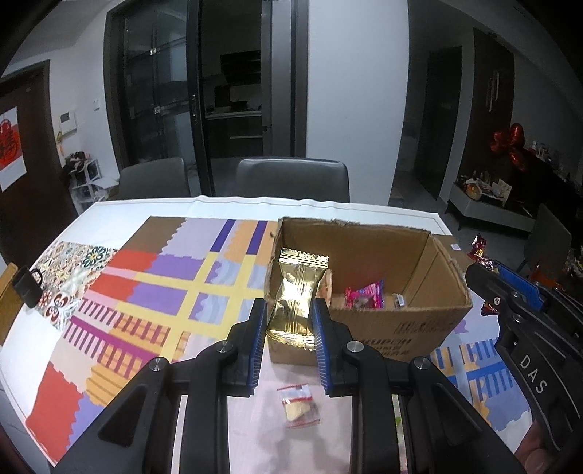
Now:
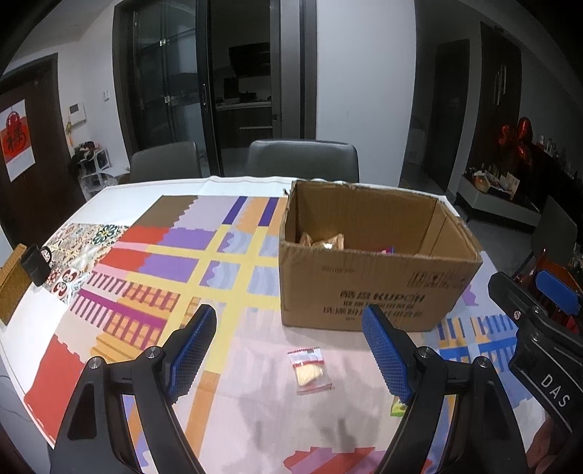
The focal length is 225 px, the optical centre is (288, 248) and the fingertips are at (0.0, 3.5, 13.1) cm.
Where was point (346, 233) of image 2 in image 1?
[334, 267]
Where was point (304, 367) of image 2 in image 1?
[292, 404]
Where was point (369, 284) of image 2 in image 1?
[356, 333]
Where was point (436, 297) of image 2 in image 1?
[424, 339]
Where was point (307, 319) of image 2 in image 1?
[295, 356]
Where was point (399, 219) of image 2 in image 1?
[389, 253]
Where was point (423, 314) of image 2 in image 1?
[411, 352]
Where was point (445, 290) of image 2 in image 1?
[432, 333]
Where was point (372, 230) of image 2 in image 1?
[361, 264]
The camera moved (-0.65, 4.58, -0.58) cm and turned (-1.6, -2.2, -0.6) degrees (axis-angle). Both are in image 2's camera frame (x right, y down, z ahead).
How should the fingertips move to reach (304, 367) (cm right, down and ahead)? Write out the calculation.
In image 1: (292, 404)
Lens distortion: too large to triangulate
Depth by eye: about 24.6 cm
Right of the camera: about 1.9 cm
Down from the camera: about 14.6 cm
From the fingertips = (right, down, depth) - fingertips = (1.9, 14.6, 24.6) - (0.0, 3.5, 13.1) = (1.9, 11.1, 11.5) cm
Would closing now pinch that exact spot? no
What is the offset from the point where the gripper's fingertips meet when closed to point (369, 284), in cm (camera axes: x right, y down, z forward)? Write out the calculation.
In image 1: (356, 333)
Lens distortion: too large to triangulate
Depth by eye: about 21.8 cm
Right of the camera: about 8.2 cm
Down from the camera: about 3.7 cm
From the fingertips = (right, down, depth) - fingertips = (8.2, 3.7, 21.8) - (0.0, 3.5, 13.1) = (8.2, 0.2, 8.7) cm
Would closing now pinch that exact spot? no
